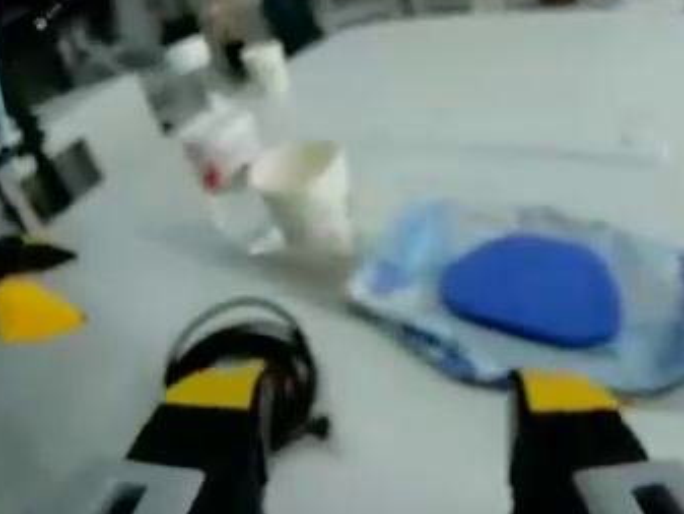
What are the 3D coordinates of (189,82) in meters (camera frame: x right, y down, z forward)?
(-0.113, -0.122, 0.281)

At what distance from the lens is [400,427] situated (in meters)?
0.210

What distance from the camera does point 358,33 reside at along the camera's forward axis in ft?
3.132

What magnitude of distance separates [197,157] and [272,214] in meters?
0.078

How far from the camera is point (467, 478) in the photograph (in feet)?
0.580

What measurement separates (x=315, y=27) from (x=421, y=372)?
3571 millimetres

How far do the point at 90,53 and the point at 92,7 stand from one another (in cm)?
60.6

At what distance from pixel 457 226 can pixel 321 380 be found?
0.452ft

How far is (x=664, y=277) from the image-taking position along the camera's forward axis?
0.198 m

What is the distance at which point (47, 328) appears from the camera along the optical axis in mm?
178

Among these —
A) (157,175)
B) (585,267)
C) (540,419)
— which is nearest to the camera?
(540,419)

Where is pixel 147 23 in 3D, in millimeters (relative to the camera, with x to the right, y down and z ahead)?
(-2672, -2931, 4674)

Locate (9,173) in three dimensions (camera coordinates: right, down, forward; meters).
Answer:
(-1.436, -0.271, 1.420)

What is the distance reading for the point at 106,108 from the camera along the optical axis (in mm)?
1759

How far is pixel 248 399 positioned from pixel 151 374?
0.732 feet

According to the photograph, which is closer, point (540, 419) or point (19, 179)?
point (540, 419)

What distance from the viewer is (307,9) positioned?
10.216ft

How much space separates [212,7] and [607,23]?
5.410m

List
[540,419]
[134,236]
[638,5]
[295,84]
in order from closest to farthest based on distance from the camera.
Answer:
1. [540,419]
2. [134,236]
3. [295,84]
4. [638,5]

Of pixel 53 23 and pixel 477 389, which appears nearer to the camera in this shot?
pixel 477 389

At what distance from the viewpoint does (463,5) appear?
2.012m

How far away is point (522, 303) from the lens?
22.7cm
